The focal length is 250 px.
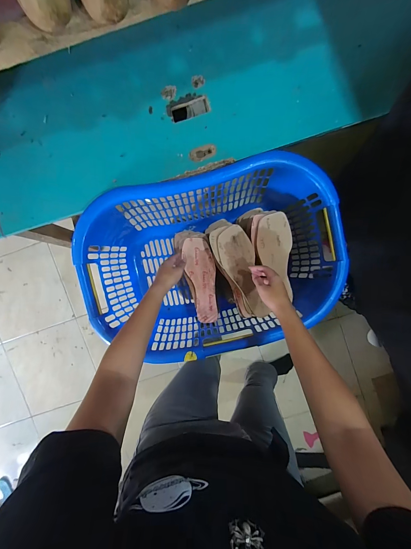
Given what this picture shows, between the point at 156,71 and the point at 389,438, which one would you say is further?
the point at 389,438

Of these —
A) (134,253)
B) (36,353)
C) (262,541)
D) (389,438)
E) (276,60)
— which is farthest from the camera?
(36,353)

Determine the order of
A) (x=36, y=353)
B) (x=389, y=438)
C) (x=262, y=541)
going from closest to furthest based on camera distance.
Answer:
(x=262, y=541), (x=389, y=438), (x=36, y=353)

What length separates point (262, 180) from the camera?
632 mm

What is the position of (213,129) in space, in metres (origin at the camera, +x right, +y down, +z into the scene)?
(0.017, -0.322, 0.563)

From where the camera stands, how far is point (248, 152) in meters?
0.56

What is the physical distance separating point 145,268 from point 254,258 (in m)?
0.35

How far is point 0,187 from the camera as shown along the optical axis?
1.877 ft

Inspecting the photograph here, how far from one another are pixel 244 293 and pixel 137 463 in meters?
0.40

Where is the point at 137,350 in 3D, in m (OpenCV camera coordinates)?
(-0.110, 0.124, 0.400)

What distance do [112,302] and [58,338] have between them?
773mm

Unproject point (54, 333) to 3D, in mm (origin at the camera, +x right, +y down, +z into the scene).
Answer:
(-735, 287, 1193)

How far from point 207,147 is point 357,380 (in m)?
1.23

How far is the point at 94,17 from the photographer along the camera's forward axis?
0.31 meters

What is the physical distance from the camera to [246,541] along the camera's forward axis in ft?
0.62

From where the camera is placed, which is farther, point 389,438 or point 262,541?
point 389,438

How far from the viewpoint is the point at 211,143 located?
566 millimetres

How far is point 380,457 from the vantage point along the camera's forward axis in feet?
0.93

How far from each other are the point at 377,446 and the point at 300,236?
0.52 metres

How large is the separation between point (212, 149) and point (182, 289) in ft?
1.31

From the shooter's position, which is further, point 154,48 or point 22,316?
point 22,316

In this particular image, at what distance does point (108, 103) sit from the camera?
21.93 inches

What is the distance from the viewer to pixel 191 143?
0.57 metres
